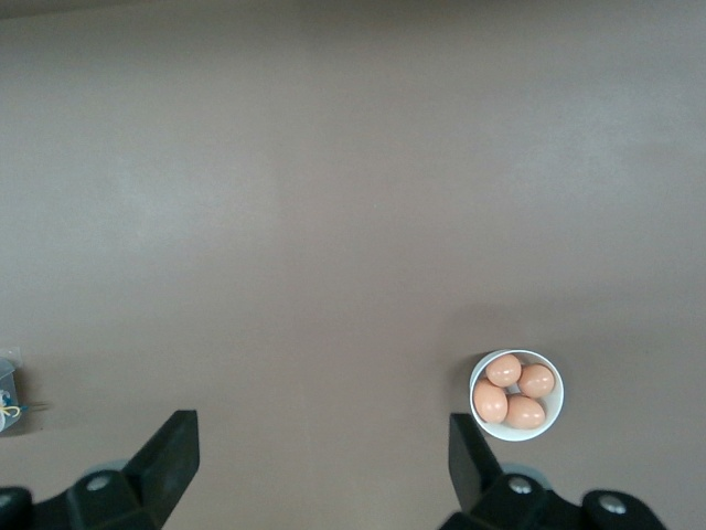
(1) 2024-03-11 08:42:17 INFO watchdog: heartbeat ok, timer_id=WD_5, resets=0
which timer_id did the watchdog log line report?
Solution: WD_5
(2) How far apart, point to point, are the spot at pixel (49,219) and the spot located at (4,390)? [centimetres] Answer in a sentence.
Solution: The straight-line distance between the spot at pixel (49,219) and the spot located at (4,390) is 23.4 cm.
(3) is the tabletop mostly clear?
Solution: Yes, mostly clear
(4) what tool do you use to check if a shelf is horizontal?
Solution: A spirit level
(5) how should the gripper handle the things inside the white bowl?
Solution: Grip them lightly and set them down slowly, since they look like eggs and could crack.
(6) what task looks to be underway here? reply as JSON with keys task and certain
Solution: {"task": "possibly picking up or moving eggs or their bowl", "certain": false}
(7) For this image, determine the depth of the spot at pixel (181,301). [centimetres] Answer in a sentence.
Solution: In camera coordinates, the spot at pixel (181,301) has a depth of 56.8 cm.
